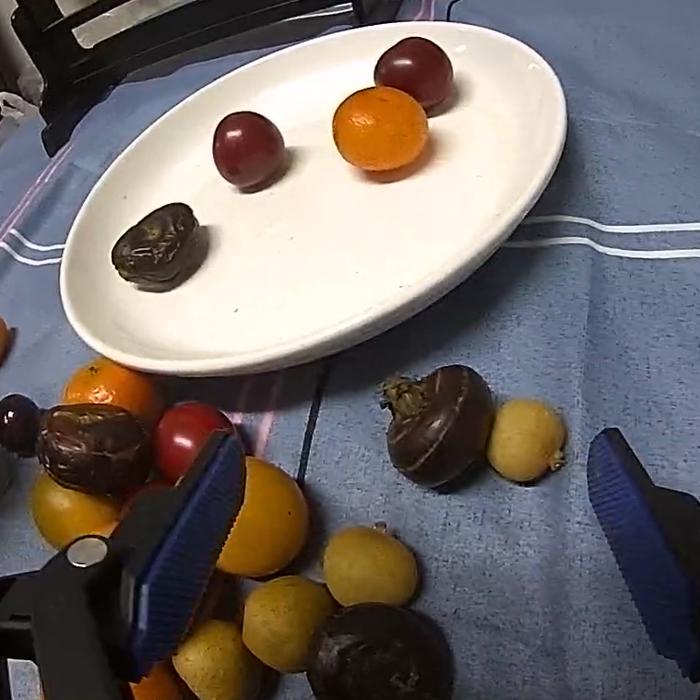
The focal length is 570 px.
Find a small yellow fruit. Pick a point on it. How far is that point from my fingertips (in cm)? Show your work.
Where the fingertips would meet: pixel (423, 447), depth ≈ 12.9 cm
Small yellow fruit: pixel (527, 440), depth ≈ 15.0 cm
Ahead = object depth - fingertip depth = 15.0 - 12.9 = 2.1 cm
Right of the fingertips ≈ 2.9 cm
Down from the fingertips ≈ 0.5 cm
Straight-line distance = √(ahead² + right² + down²) = √(2.1² + 2.9² + 0.5²) = 3.6 cm
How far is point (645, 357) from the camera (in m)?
0.174
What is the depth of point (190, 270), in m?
0.255
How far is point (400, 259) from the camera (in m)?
0.226
